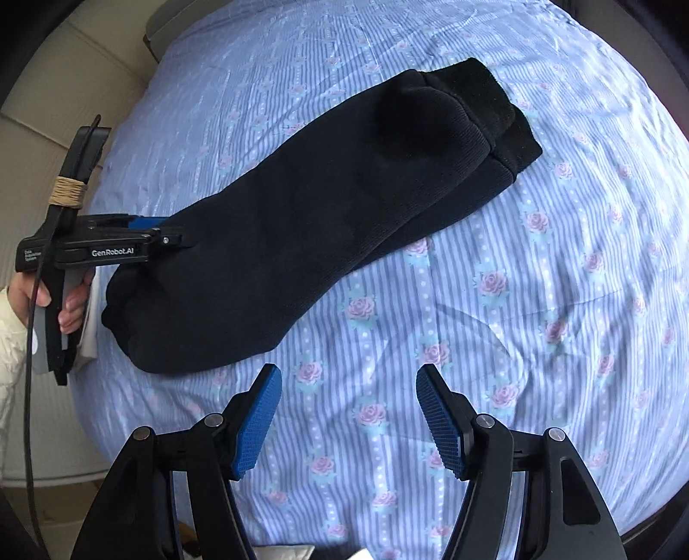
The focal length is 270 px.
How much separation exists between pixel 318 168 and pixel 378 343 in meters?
0.147

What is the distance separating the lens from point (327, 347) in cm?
21.3

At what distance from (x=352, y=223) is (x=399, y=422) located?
15.4 centimetres

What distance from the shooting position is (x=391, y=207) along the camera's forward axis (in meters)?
0.181

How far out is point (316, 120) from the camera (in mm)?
198

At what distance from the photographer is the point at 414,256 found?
19.9cm

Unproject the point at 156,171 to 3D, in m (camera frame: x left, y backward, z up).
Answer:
(0.350, -0.352, 0.229)

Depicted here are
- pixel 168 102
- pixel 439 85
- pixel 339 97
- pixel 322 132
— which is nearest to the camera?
pixel 439 85

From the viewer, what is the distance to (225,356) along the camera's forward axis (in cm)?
22.4

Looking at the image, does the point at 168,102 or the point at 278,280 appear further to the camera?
the point at 168,102

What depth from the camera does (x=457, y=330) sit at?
0.604 feet

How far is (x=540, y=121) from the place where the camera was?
17.1cm

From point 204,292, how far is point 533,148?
1.061 ft

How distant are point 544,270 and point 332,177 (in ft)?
0.600

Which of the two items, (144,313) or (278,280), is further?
(144,313)

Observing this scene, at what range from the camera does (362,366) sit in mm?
202

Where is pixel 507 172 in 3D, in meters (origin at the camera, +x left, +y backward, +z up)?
(-0.128, -0.168, 0.099)
